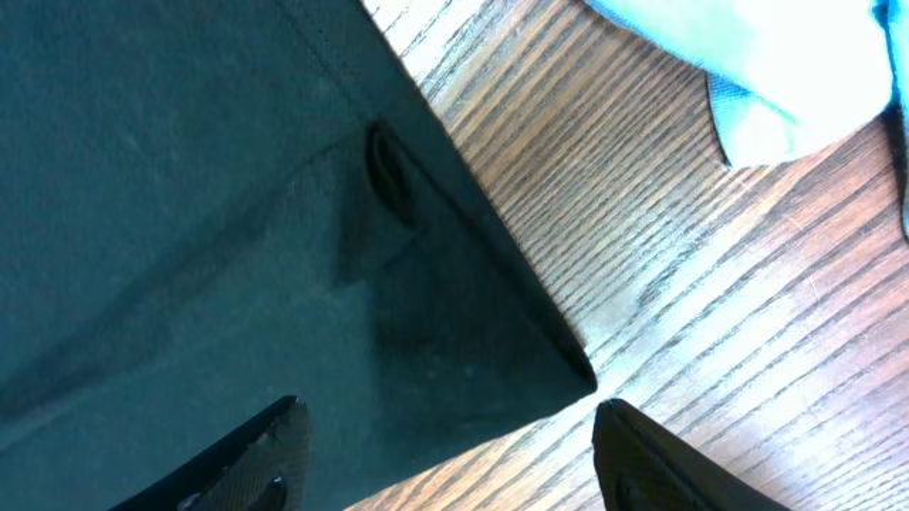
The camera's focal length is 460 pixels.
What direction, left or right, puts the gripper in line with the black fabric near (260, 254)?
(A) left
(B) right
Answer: A
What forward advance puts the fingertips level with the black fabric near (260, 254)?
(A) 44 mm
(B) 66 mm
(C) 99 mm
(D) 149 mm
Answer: B
